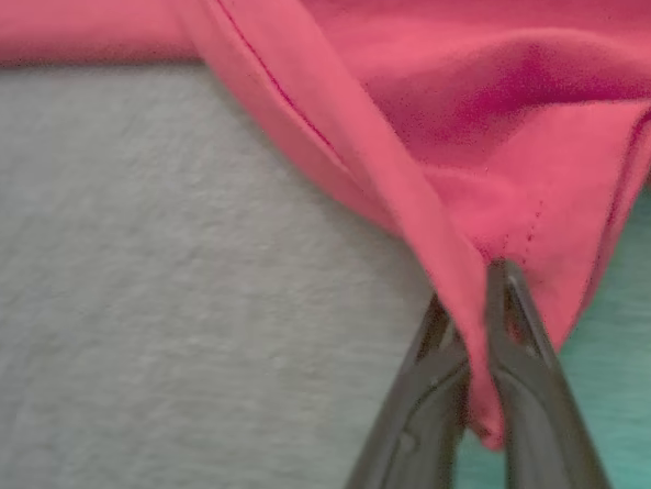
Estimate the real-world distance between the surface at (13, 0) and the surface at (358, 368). 174 millimetres
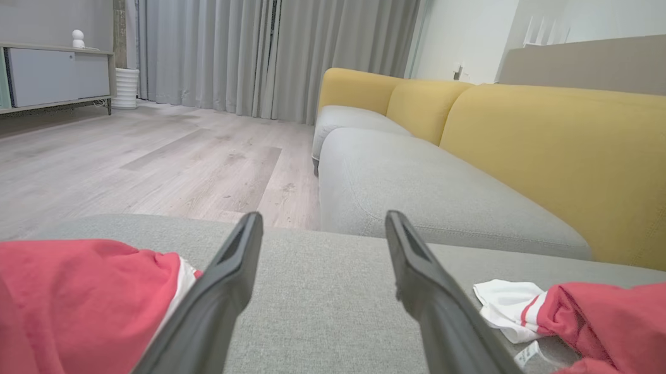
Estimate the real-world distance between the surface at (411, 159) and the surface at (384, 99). 1853 millimetres
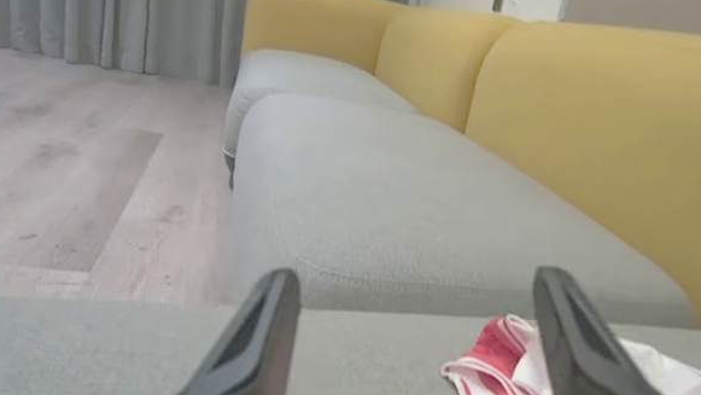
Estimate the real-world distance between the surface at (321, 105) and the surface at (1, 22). 2661 millimetres
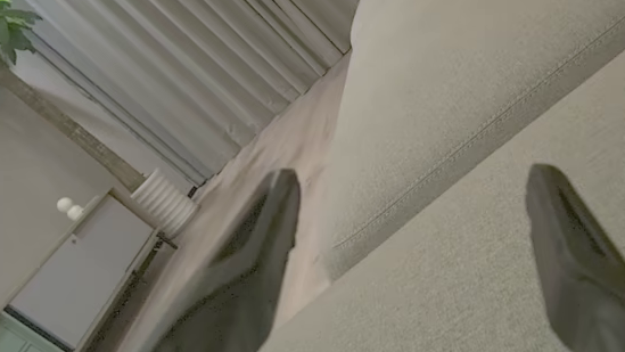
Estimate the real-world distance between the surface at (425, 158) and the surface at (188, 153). 3681 millimetres
